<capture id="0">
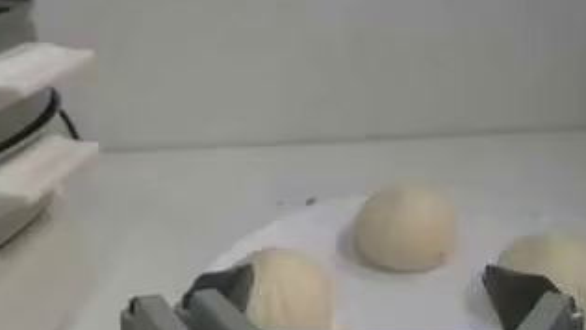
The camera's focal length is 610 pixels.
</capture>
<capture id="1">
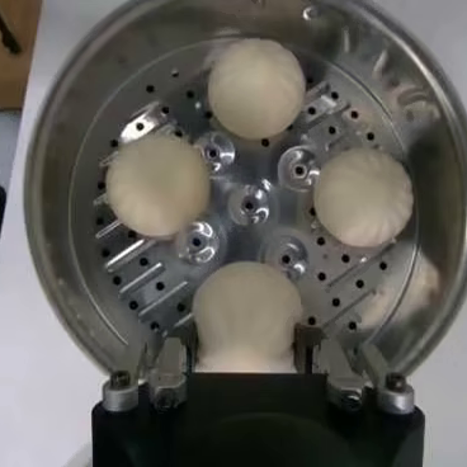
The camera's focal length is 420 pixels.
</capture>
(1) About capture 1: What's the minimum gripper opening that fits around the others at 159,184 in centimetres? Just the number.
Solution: 7.5
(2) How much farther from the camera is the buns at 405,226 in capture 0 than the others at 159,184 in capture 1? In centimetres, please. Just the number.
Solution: 17.0
